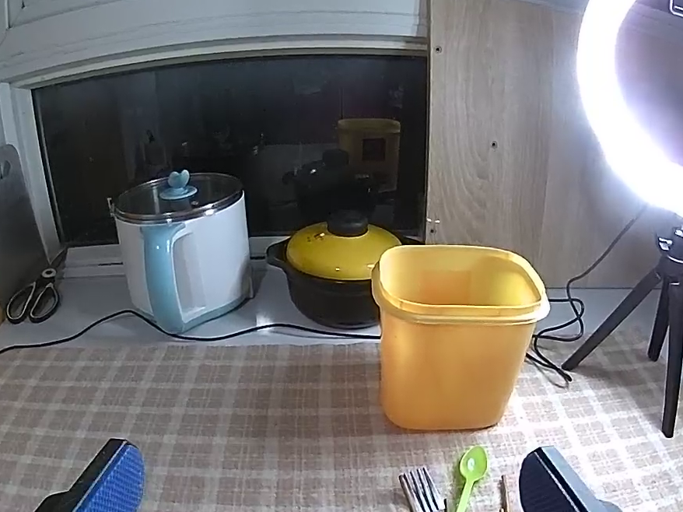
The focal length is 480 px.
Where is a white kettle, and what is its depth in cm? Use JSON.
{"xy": [180, 224], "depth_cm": 51.1}
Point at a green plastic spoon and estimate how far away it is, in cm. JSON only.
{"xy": [474, 463], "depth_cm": 39.4}
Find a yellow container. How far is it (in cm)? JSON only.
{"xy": [461, 312], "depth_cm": 35.3}
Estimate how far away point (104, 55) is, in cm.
54.3
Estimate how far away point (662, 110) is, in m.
0.329
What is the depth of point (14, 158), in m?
0.610
